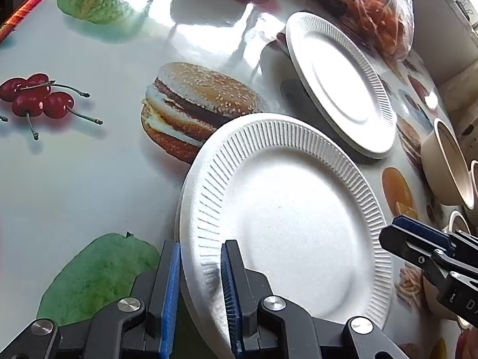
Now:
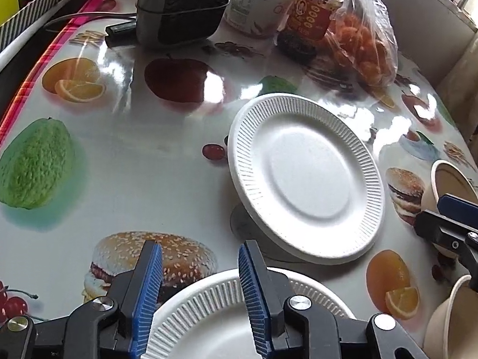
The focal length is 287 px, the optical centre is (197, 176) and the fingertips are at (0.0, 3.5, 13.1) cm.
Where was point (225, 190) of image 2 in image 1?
[276, 68]
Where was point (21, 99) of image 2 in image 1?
out of view
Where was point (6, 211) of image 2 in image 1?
[69, 20]
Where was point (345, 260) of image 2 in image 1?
[366, 153]
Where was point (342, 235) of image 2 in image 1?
[365, 136]
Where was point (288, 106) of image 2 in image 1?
[327, 31]
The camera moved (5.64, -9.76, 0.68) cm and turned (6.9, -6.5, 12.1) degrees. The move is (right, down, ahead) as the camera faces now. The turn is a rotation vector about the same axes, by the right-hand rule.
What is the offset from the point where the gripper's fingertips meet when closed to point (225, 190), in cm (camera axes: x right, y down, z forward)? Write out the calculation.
Match in image 1: (276, 68)
Lens distortion: too large to triangulate
Depth by eye ≈ 23.5 cm
Right of the camera = (x − centre x) × depth ÷ focal length = (225 − 197) × 23.5 ÷ 287 = 2.3 cm
Down from the camera = (y − centre y) × depth ÷ focal length = (190 − 176) × 23.5 ÷ 287 = 1.1 cm
Offset = (right, down, depth) − fingertips = (2.3, 1.1, 23.5) − (0.0, 3.5, 13.1) = (2.3, -2.4, 10.4) cm
Would closing now pinch that exact spot? no
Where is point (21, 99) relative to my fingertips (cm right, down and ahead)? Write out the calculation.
Match in image 1: out of view, so can't triangulate
Depth by eye ≈ 24.9 cm
Right of the camera ≈ -18.2 cm
Down from the camera ≈ -7.9 cm
Offset = (right, down, depth) − fingertips = (-18.2, -7.9, 24.9) − (0.0, 3.5, 13.1) = (-18.2, -11.4, 11.8) cm
Would closing now pinch that exact spot? no
